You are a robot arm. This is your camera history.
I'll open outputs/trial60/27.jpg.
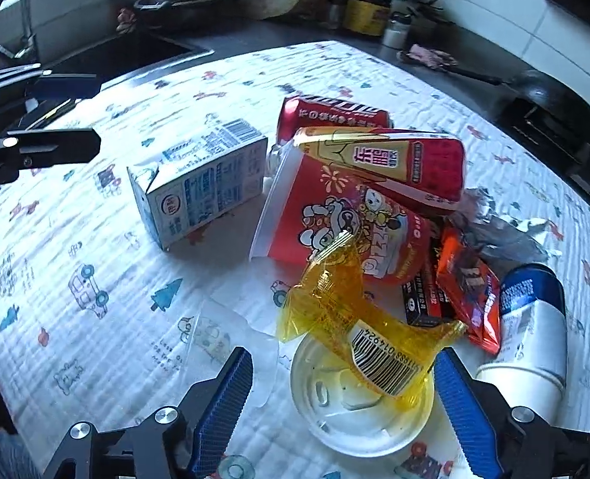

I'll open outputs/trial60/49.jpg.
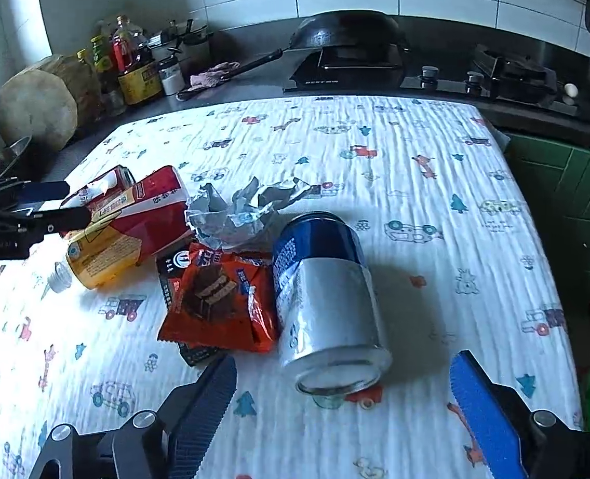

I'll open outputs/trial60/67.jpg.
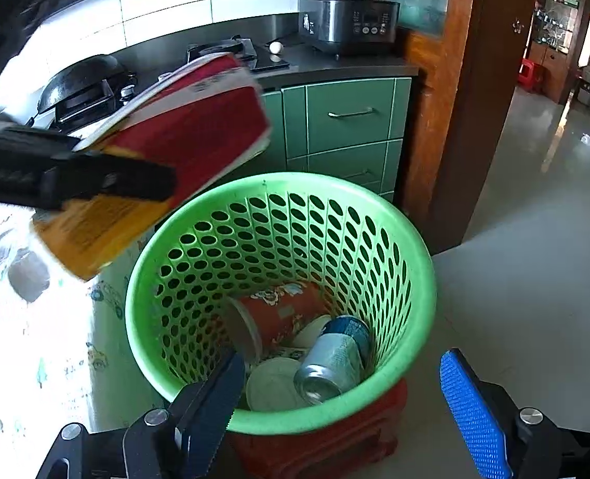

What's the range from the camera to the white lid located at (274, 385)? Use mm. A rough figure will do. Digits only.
334
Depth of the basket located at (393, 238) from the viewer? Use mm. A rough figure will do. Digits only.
299
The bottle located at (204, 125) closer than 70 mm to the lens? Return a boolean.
False
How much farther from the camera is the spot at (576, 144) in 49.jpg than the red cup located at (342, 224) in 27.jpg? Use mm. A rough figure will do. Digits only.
279
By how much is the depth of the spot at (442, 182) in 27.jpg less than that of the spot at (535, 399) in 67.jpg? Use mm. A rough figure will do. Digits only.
549
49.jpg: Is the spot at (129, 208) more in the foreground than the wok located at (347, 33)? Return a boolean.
True
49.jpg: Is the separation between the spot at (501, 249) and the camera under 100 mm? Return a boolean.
False
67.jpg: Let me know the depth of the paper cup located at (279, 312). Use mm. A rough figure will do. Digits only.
376
